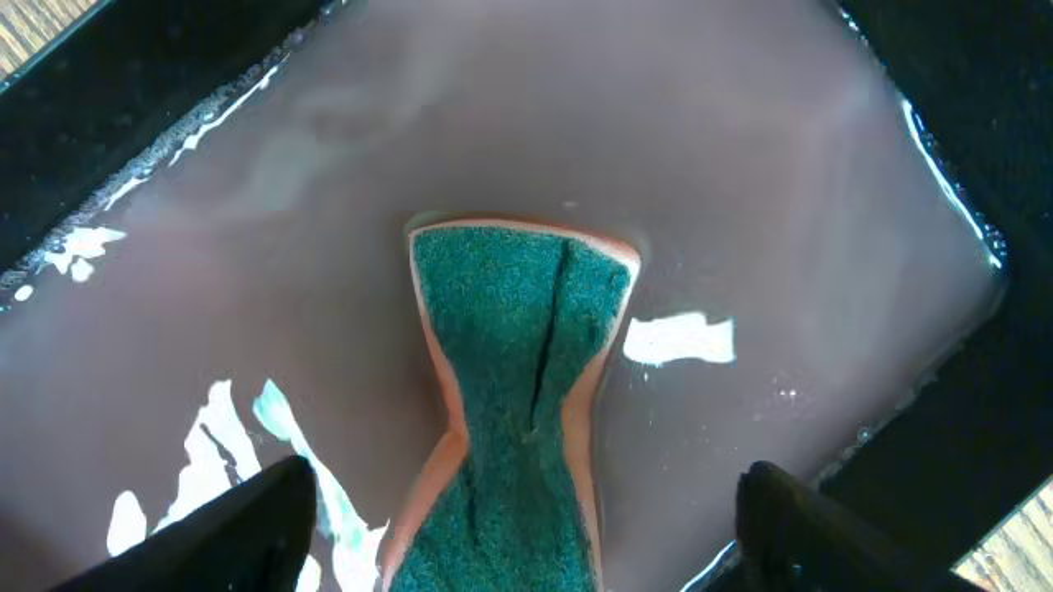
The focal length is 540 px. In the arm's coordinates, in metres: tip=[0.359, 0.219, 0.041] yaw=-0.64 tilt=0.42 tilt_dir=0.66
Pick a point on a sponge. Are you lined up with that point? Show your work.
Sponge: pixel (520, 282)
Where the gripper would land: (514, 453)
Gap right in the image ~ 0.001 m
Gap up in the image ~ 0.037 m
Image right, in the arm's axes = (cos(yaw), sin(yaw)) = (cos(-0.64), sin(-0.64)) = (0.802, -0.597)
Image up, in the arm's axes = (-sin(yaw), cos(yaw)) = (0.597, 0.802)
Move = gap right * image right + gap up * image up = 0.001 * (0.802, -0.597) + 0.037 * (0.597, 0.802) = (0.023, 0.029) m
Target = tip + move = (0.359, 0.219) + (0.023, 0.029) = (0.382, 0.248) m
Distance to move = sqrt(0.023**2 + 0.029**2) = 0.037 m
Lined up (within 0.02 m)? 0.037 >= 0.02, so no
